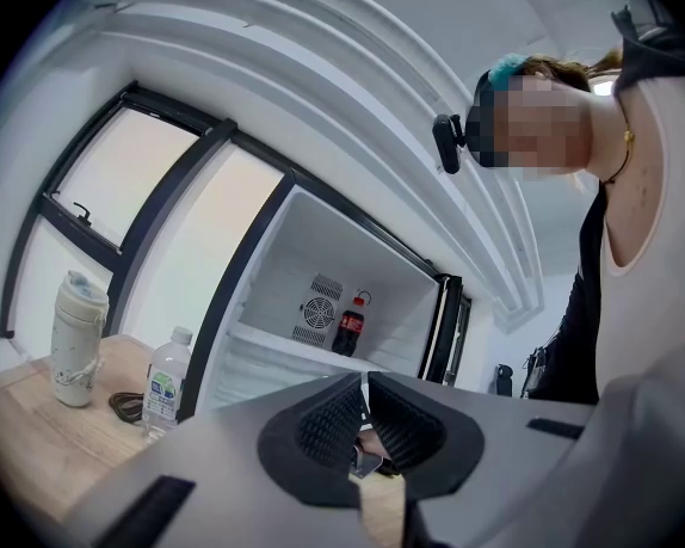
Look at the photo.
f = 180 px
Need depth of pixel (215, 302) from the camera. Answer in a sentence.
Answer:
The camera sees pixel (215, 302) at a depth of 0.197 m.
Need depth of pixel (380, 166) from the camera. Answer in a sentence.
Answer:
The camera sees pixel (380, 166) at a depth of 0.897 m.
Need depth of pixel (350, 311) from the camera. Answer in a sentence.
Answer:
The camera sees pixel (350, 311) at a depth of 0.505 m.
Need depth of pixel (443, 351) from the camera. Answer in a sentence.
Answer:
The camera sees pixel (443, 351) at a depth of 0.329 m.
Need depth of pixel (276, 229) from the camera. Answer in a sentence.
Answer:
The camera sees pixel (276, 229) at a depth of 0.263 m.
